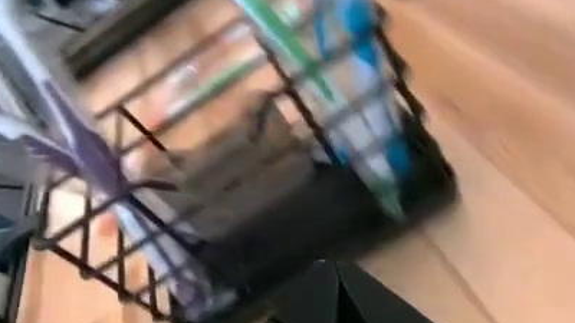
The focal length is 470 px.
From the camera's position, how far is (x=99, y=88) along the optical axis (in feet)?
1.812

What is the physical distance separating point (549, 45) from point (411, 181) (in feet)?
0.381

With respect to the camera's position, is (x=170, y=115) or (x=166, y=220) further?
(x=170, y=115)

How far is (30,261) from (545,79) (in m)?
0.385

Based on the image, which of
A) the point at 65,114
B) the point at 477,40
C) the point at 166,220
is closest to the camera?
the point at 65,114

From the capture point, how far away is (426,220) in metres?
0.217

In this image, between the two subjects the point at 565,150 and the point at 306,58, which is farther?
the point at 565,150

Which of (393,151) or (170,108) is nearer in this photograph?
(393,151)

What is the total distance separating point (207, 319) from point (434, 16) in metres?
0.240

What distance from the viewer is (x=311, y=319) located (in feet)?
0.239

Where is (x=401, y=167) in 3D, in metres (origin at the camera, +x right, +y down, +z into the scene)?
(0.050, 0.003, 0.205)

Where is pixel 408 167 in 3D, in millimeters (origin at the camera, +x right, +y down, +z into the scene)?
(54, 3, 207)

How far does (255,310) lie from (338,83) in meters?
0.116

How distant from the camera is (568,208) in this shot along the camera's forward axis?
18.7 cm

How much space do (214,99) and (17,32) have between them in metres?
0.238

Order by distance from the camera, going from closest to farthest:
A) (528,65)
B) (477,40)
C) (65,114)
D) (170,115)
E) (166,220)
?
(65,114)
(166,220)
(528,65)
(477,40)
(170,115)

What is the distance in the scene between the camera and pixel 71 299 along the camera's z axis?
313 millimetres

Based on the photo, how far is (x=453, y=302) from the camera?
0.184 m

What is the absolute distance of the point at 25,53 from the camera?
0.525ft

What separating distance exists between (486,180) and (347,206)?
0.220 feet

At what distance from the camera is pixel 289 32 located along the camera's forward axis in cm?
17.5

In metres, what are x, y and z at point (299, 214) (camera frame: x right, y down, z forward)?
(0.005, 0.023, 0.202)

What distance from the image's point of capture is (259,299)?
0.219 m
